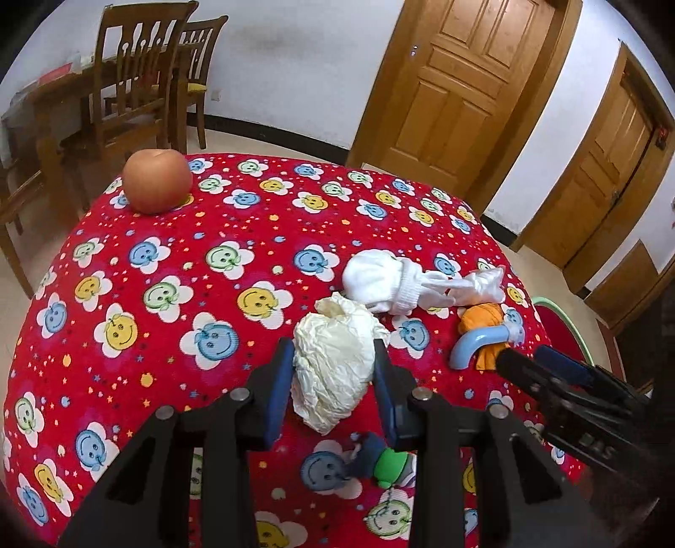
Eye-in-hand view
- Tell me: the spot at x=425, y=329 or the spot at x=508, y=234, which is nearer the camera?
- That's the spot at x=425, y=329.
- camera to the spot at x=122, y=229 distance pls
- I'd estimate 18.2 centimeters.
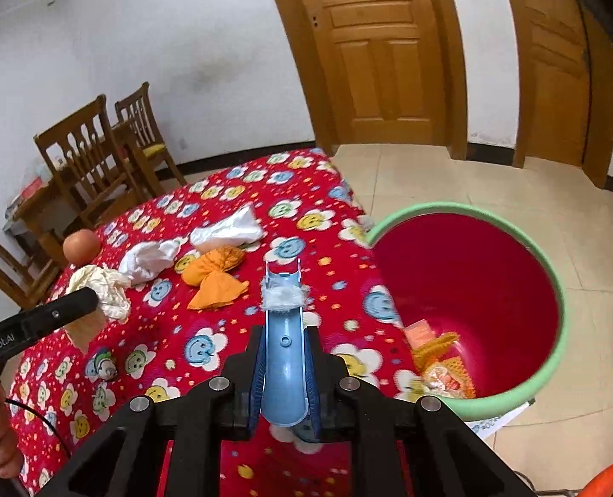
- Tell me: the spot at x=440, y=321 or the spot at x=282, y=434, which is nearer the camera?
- That's the spot at x=282, y=434.
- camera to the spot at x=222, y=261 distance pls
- I'd estimate 23.0 centimeters.
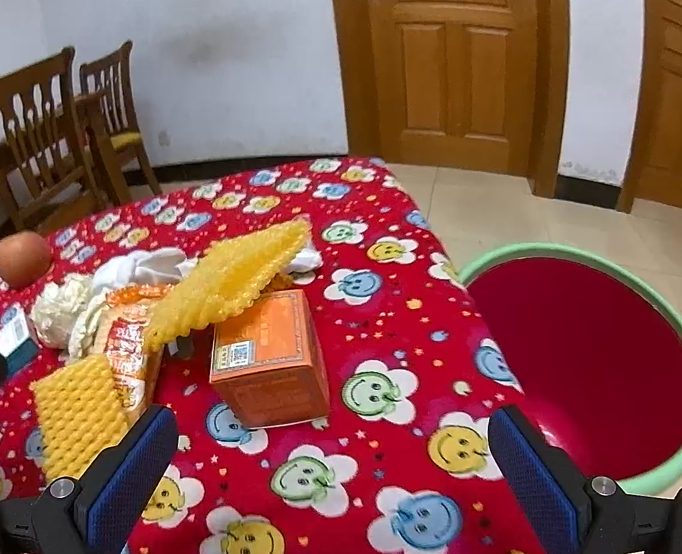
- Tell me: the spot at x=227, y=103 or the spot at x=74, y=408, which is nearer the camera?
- That's the spot at x=74, y=408.
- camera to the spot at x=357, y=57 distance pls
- I'd estimate 145.7 centimeters.
